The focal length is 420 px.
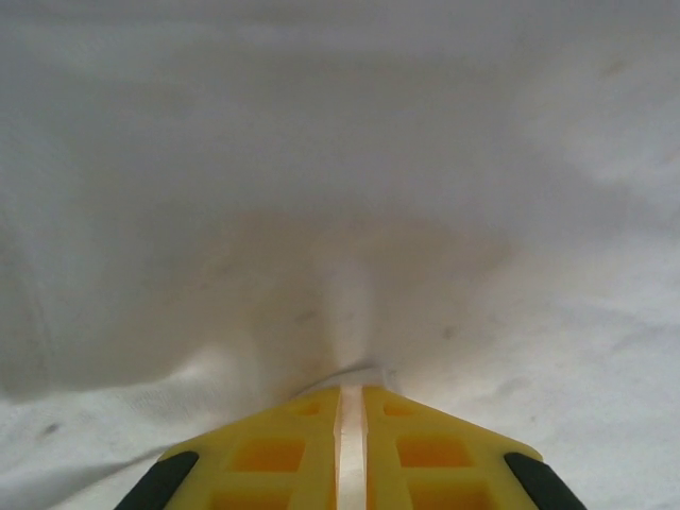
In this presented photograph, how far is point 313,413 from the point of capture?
0.255ft

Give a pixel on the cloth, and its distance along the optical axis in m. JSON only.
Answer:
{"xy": [320, 159], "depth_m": 0.070}

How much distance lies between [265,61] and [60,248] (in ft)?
0.163

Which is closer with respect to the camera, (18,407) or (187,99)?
(187,99)

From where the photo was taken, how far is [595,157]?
0.074 meters

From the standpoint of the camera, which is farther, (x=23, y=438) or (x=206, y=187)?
(x=23, y=438)

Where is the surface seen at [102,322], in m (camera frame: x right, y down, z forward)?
(-0.049, 0.014, 0.084)

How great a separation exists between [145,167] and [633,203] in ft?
0.295

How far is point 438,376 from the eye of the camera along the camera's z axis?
10.0 cm

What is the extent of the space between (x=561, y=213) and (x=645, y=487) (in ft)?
0.385

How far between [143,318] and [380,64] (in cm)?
6.6

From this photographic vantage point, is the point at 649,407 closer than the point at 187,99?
No

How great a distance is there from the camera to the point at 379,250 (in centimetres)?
8.0

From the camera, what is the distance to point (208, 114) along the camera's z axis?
0.065m

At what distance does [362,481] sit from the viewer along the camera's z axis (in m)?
0.118

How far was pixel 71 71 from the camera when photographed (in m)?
0.060

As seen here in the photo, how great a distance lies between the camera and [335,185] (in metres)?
0.073

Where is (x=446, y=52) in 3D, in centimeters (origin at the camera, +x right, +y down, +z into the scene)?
(1.6, -3.1, 6.3)
